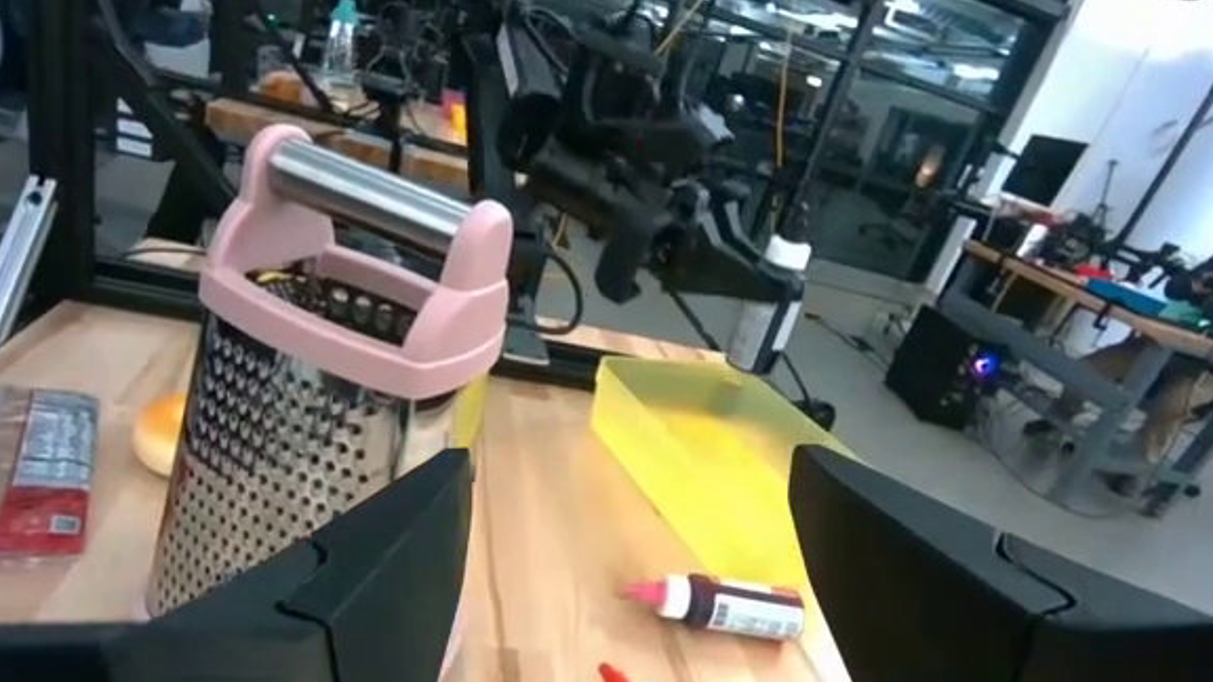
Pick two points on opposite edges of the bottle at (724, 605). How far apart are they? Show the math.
Actual span ≈ 12.0 cm
Edge pixels: (626, 590), (803, 617)
Span in pixels = √((803 - 626)² + (617 - 590)²) = 179 px
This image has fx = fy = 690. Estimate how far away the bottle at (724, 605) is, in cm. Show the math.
Depth = focal length × actual span / span in pixels = 690 × 12.0 / 179 = 46.3 cm
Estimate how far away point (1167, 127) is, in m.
3.803
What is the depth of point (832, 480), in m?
0.092
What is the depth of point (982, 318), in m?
3.438
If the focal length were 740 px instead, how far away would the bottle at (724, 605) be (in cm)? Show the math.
Depth = focal length × actual span / span in pixels = 740 × 12.0 / 179 = 49.6 cm
